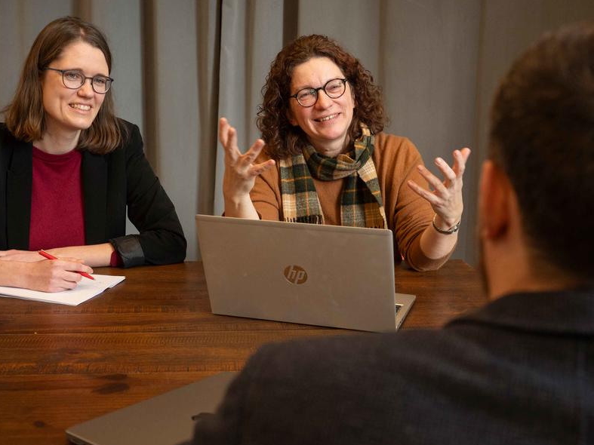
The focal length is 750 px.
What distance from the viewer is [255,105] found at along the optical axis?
10.7 ft

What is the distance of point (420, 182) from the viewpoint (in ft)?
7.17

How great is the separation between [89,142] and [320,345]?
180cm

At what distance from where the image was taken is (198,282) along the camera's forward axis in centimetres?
180

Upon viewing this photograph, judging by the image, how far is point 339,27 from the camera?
126 inches

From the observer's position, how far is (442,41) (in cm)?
323

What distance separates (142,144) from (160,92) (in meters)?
0.83

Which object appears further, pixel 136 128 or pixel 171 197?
pixel 171 197

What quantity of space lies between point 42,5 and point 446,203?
2172mm

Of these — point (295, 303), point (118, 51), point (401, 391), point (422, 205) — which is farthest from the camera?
point (118, 51)

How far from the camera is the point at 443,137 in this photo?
331 cm

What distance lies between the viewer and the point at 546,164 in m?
0.55

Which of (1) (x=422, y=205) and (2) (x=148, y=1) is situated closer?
(1) (x=422, y=205)

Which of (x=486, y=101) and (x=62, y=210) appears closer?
(x=62, y=210)

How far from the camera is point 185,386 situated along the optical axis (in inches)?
42.6

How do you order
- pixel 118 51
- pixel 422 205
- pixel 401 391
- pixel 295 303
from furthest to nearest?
pixel 118 51 > pixel 422 205 > pixel 295 303 > pixel 401 391

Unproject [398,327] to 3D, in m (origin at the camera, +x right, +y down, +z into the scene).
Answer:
(0.19, 0.20, 1.42)

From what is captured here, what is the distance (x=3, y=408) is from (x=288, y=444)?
60 centimetres

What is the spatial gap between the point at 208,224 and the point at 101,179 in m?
0.98

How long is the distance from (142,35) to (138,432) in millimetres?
2602

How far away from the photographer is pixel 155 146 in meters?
3.28

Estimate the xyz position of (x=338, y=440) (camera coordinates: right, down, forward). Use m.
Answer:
(0.03, 0.17, 0.59)

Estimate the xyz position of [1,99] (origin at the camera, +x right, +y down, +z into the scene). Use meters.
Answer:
(-1.26, -0.53, 3.17)
